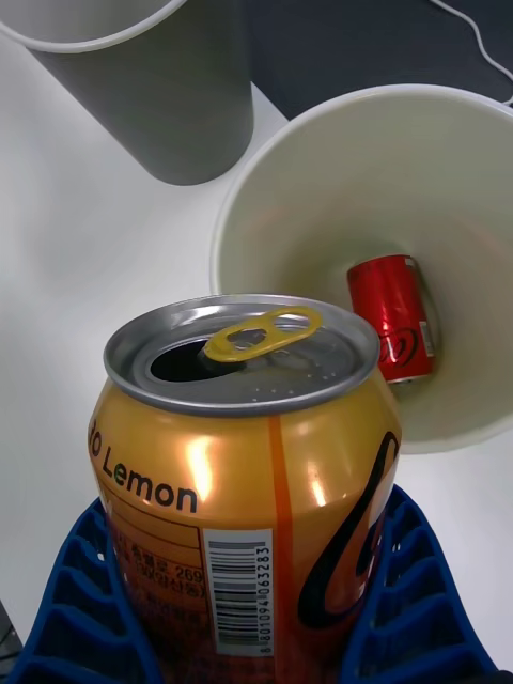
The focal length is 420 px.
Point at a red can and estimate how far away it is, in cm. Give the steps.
Position in the image: (393, 319)
Edges: (379, 258), (407, 381)
Size in the image = √((407 − 379)² + (381 − 258)²) = 126 px
Real size ≈ 11.9 cm
Depth = focal length × real size / size in the image = 420 × 11.9 / 126 = 39.7 cm
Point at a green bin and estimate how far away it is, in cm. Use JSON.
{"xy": [321, 181], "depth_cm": 30.0}
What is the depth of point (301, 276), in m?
0.395
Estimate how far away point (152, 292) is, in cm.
50.9
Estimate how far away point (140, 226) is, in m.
0.527
